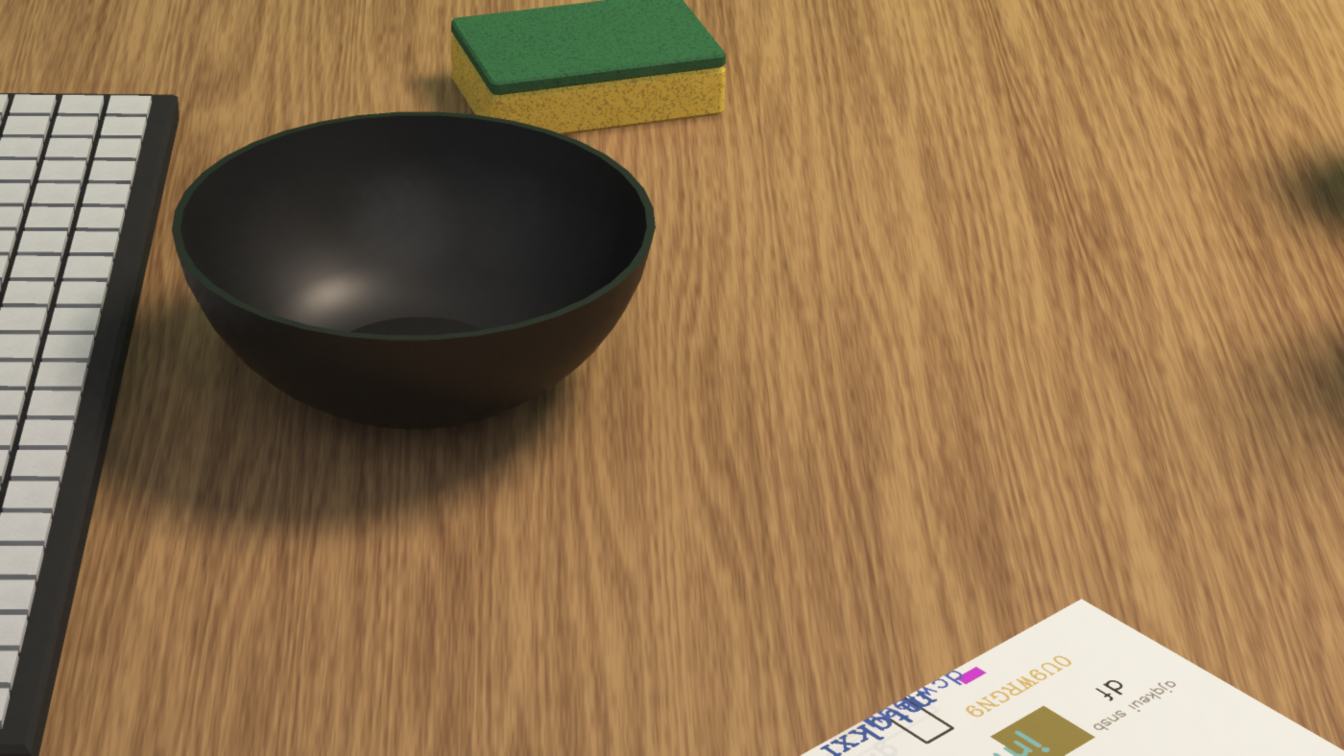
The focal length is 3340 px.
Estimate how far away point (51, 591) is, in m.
1.042
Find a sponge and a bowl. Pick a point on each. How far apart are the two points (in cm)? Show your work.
Sponge: pixel (589, 64), depth ≈ 134.4 cm
Bowl: pixel (414, 262), depth ≈ 122.7 cm
Offset in the image plane ≈ 10.4 cm
Depth offset = 134.4 - 122.7 = 11.7 cm
Total distance = √(offset in the image plane² + depth offset²) = √(10.4² + 11.7²) = 15.7 cm
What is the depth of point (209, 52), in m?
1.410
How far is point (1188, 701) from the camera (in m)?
1.030
